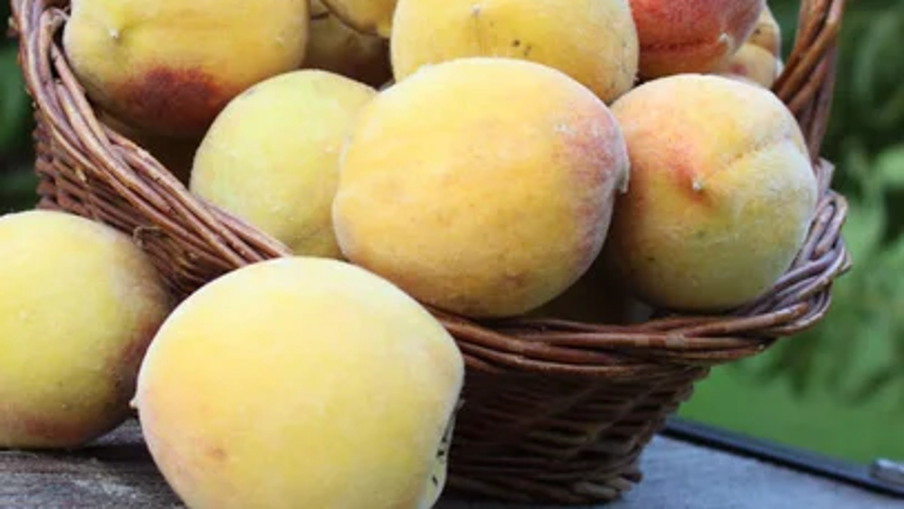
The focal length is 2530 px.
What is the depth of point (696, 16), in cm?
66.1
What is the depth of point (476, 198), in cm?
57.4
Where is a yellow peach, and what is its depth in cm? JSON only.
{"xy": [303, 405], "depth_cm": 53.9}
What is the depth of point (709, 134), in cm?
60.5
